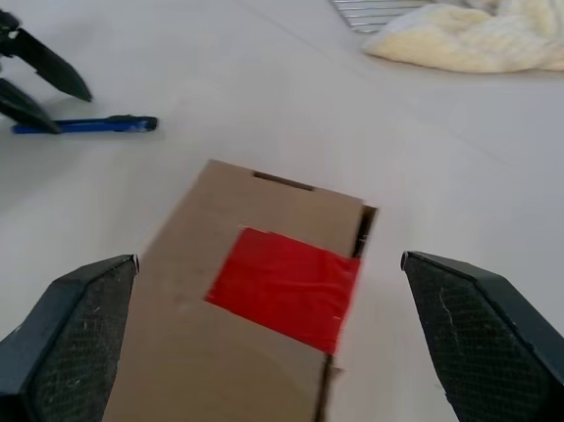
Question: Grasp planning: width of the tape in centimetres?
Answer: Approx. 5.5 centimetres.

Question: I'd like to know the distance between the tape and the carton. [centimetres]
Answer: Approx. 5.1 centimetres.

